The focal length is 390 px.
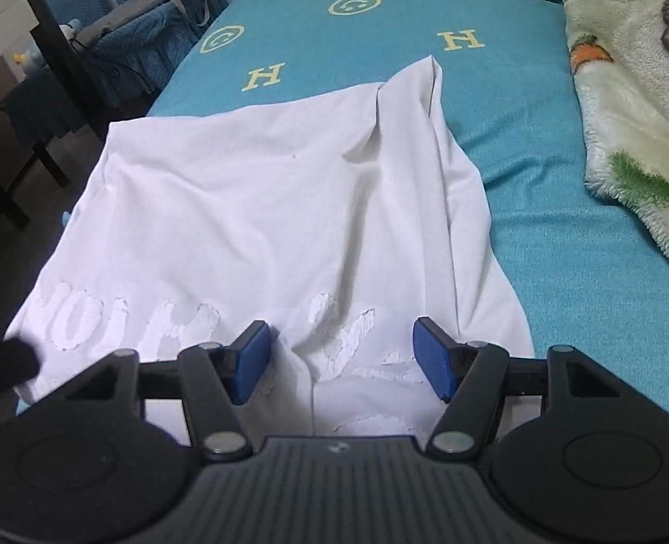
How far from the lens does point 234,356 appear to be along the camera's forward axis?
0.106 m

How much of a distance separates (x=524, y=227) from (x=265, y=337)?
0.146 metres

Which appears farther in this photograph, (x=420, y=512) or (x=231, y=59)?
(x=231, y=59)

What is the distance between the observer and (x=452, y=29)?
1.115 ft

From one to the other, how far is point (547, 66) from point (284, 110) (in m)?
0.240

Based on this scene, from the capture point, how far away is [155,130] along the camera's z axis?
25.0 cm

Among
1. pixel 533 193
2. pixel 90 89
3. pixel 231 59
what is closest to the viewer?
pixel 533 193

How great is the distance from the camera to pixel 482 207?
161 mm

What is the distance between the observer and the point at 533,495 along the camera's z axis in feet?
0.143

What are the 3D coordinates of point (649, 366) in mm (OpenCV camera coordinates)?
(148, 49, 137)

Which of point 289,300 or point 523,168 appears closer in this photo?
point 289,300

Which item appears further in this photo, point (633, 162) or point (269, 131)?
point (269, 131)

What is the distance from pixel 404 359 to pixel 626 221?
0.153 metres

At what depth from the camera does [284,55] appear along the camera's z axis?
0.382 meters

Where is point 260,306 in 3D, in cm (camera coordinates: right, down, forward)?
(-3.0, 1.4, 15.9)

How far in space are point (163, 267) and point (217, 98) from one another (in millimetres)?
252

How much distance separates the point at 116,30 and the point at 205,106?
0.694 meters

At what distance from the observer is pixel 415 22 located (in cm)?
36.3

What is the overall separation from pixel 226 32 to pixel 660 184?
574 millimetres

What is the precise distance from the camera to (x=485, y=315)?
0.142m

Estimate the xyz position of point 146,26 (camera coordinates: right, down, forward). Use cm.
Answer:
(-46.4, -58.3, 73.1)

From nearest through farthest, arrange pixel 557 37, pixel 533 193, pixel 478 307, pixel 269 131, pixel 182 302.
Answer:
1. pixel 478 307
2. pixel 182 302
3. pixel 533 193
4. pixel 269 131
5. pixel 557 37

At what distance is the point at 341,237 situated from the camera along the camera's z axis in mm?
163
